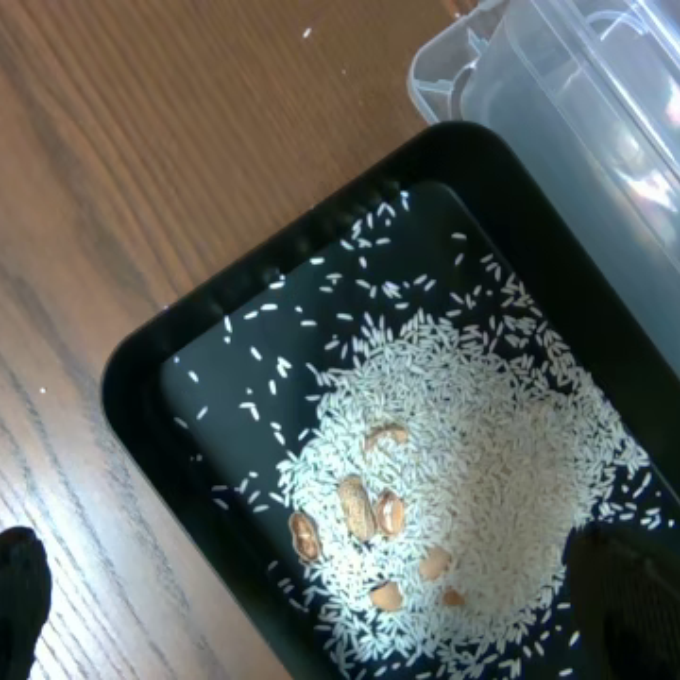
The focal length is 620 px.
Q1. I need to center on the black tray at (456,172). Shift left or right?
A1. Right

Q2. Which way in the onboard image, up or down, gets the tool pointing at the black tray?
A2. Up

Q3. Camera distance of the black tray? Roughly is fine. Don't use digits.
A3. Two hundred sixty-nine millimetres

